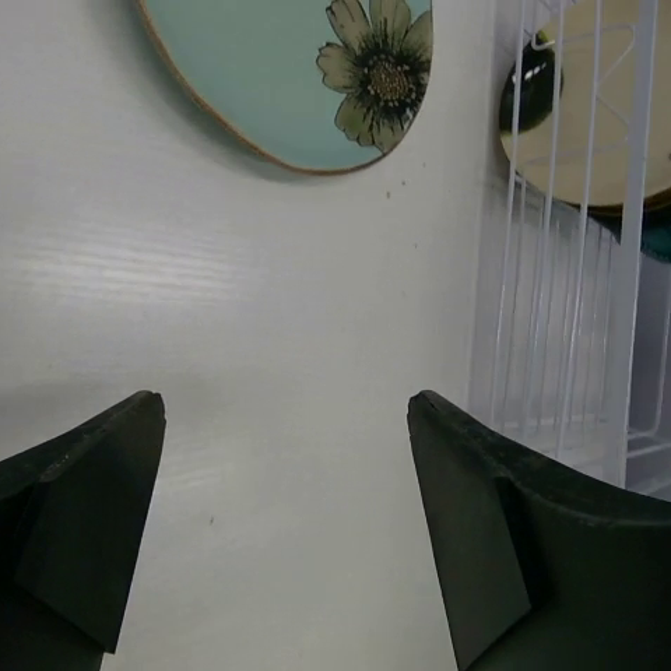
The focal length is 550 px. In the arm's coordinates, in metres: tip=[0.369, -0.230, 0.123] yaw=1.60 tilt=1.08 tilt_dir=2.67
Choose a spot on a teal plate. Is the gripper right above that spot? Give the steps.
Teal plate: pixel (318, 84)
Spot straight below the gripper: (123, 381)
Gap right in the picture ≈ 0.105 m
Gap up in the picture ≈ 0.153 m
Picture right, in the arm's axes = (cos(yaw), sin(yaw)) = (cos(1.60), sin(1.60)) = (-0.029, 1.000)
Picture up, in the arm's axes = (-sin(yaw), cos(yaw)) = (-1.000, -0.029)
Move = gap right · picture right + gap up · picture up = 0.105 · (-0.029, 1.000) + 0.153 · (-1.000, -0.029) = (-0.156, 0.101) m
Goal = tip + move = (0.369, -0.230) + (-0.156, 0.101) = (0.213, -0.129) m
Length of the move = √((-0.156)² + 0.101²) = 0.186 m
Lined up (within 0.02 m)? 0.186 ≥ 0.02, so no
